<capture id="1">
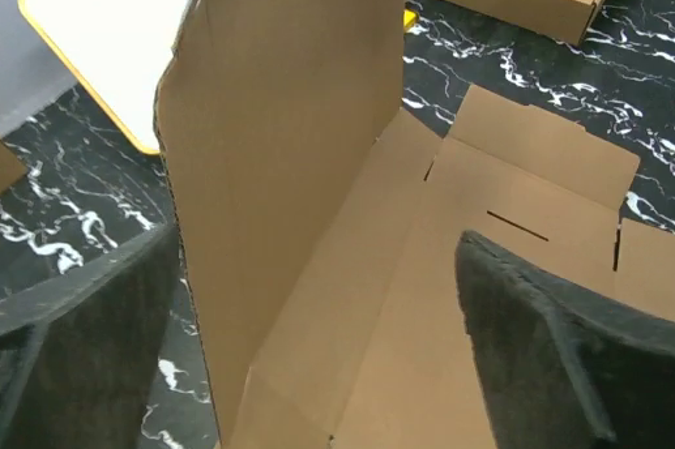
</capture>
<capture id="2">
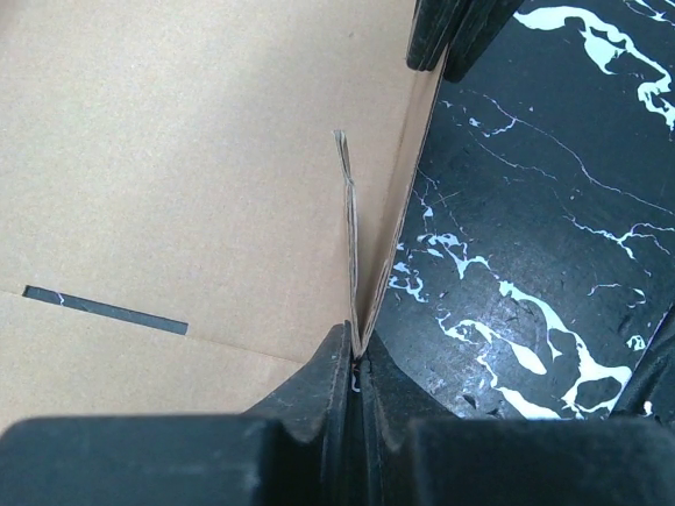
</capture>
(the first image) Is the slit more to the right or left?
right
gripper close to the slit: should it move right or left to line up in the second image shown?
left
